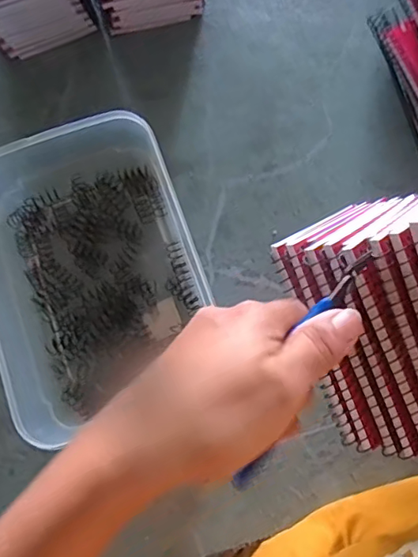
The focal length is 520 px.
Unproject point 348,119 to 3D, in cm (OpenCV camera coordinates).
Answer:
(13.2, -15.0, 47.4)

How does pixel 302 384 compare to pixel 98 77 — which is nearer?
pixel 302 384

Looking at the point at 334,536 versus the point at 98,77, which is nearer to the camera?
the point at 334,536

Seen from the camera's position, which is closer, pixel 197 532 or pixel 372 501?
pixel 372 501

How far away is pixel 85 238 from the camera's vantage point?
462 millimetres

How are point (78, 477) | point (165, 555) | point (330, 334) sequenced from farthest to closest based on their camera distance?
point (165, 555) → point (330, 334) → point (78, 477)

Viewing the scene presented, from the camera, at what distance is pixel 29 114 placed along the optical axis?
19.84 inches

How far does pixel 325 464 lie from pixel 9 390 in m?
0.245

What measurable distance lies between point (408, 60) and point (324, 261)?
0.242 meters

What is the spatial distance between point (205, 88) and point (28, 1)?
174 millimetres

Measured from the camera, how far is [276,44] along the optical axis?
19.67 inches

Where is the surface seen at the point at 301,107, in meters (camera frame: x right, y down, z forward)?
(0.089, -0.163, 0.481)

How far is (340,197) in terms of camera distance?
458 mm

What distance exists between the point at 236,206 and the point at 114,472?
0.322m

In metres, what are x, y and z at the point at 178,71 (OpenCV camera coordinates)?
(-0.029, -0.203, 0.505)

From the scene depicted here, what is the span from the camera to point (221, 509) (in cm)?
41.0

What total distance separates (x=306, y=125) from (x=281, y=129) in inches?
0.93

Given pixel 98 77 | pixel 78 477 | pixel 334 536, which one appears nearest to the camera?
pixel 78 477

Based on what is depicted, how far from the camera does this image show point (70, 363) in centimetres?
44.3

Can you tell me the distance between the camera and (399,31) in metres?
0.429

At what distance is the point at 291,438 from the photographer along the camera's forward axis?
0.419m

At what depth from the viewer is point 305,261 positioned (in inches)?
11.04

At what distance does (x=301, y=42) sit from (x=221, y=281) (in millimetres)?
255
